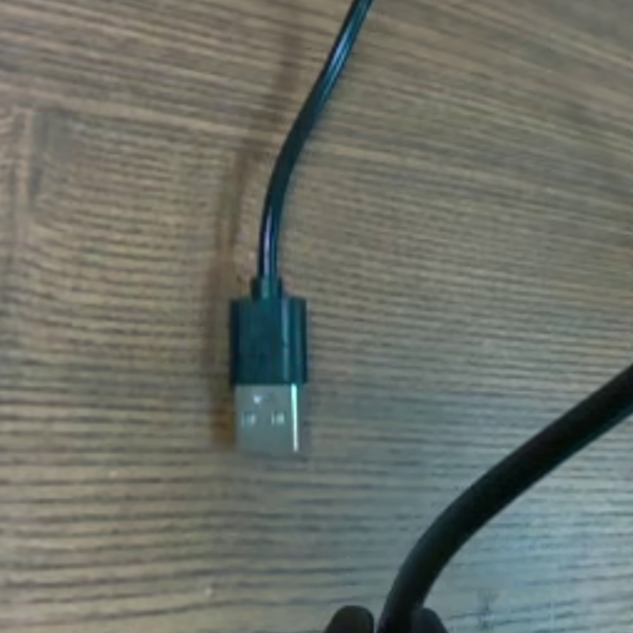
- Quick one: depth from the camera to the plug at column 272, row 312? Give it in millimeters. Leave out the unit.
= 151
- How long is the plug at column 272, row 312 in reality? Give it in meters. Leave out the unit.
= 0.032
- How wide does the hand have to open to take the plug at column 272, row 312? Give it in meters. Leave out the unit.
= 0.013
